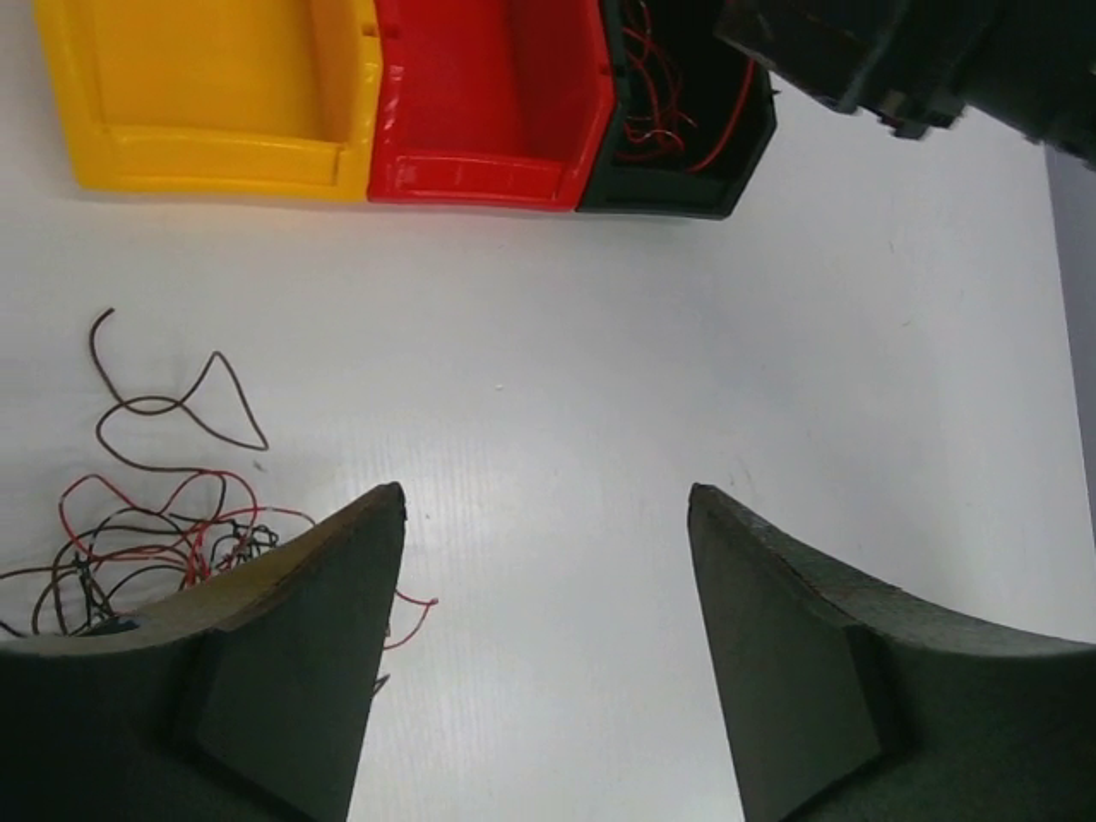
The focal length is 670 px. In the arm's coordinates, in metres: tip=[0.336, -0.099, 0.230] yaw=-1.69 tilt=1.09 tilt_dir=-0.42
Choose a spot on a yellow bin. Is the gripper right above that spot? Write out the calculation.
Yellow bin: pixel (184, 95)
Where the gripper would land: (339, 510)
Gap right in the picture ≈ -0.084 m
Gap up in the picture ≈ 0.197 m
Picture right, in the arm's axes = (cos(yaw), sin(yaw)) = (cos(-1.69), sin(-1.69)) = (-0.119, -0.993)
Picture up, in the arm's axes = (-sin(yaw), cos(yaw)) = (0.993, -0.119)
Move = gap right × picture right + gap up × picture up = -0.084 × (-0.119, -0.993) + 0.197 × (0.993, -0.119) = (0.206, 0.060) m
New position = tip + move = (0.336, -0.099) + (0.206, 0.060) = (0.542, -0.039) m
Distance to move = √(0.206² + 0.060²) = 0.215 m
Lined up (within 0.02 m)? 0.215 ≥ 0.02, so no
